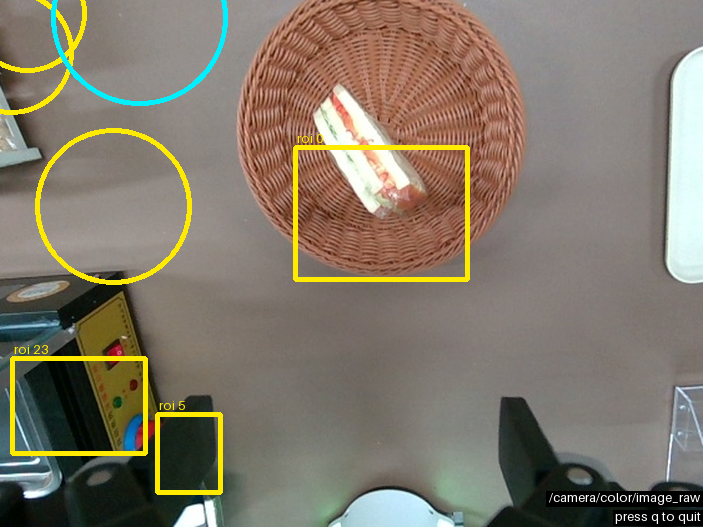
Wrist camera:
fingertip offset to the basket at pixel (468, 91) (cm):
right by 9.1, up by 15.8 and forward by 38.1
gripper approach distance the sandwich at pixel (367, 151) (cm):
31.4
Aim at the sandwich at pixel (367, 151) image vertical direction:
up
